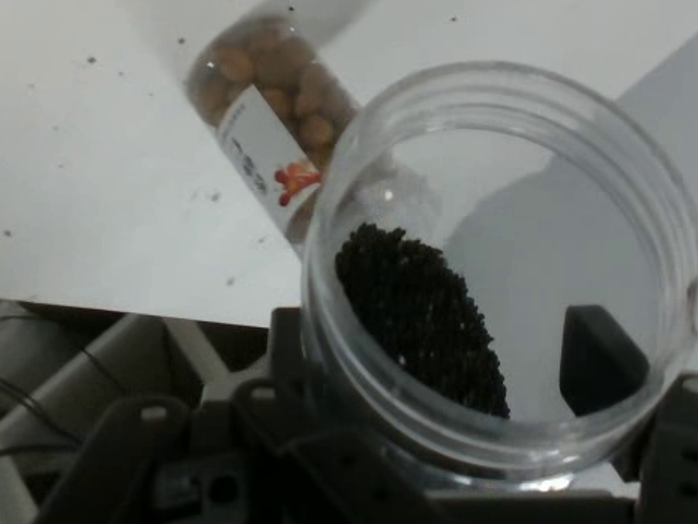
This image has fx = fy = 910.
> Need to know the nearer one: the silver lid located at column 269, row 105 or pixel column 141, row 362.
the silver lid located at column 269, row 105
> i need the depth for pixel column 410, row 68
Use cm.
approx. 55 centimetres
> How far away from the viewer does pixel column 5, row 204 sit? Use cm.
approx. 41 centimetres
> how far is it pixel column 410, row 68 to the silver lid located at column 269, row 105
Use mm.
approx. 180 millimetres
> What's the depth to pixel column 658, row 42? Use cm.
approx. 80 centimetres
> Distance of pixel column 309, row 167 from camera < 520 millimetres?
yep
